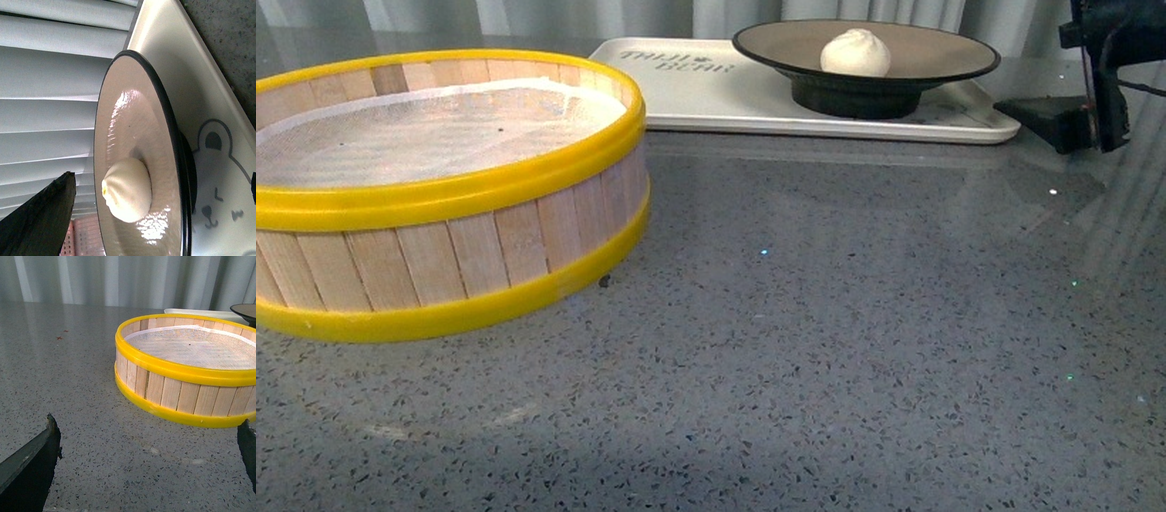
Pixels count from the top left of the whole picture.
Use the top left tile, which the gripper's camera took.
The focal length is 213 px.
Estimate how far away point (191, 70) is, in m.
0.169
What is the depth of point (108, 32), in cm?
31.1
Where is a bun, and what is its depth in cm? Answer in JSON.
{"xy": [128, 189], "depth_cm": 18.0}
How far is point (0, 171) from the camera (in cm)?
63.6
